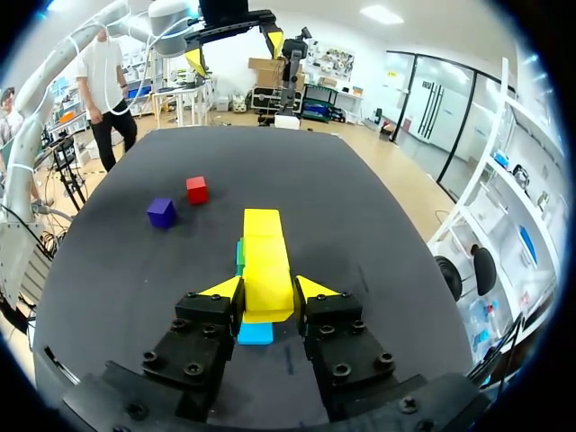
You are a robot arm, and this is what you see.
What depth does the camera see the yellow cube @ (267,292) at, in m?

About 0.102 m from the camera.

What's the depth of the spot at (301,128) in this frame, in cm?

It's about 302.8 cm away.

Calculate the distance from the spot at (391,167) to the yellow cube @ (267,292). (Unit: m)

Around 2.933 m.

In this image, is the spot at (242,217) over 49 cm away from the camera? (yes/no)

No

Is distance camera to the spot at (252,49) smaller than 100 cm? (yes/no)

No

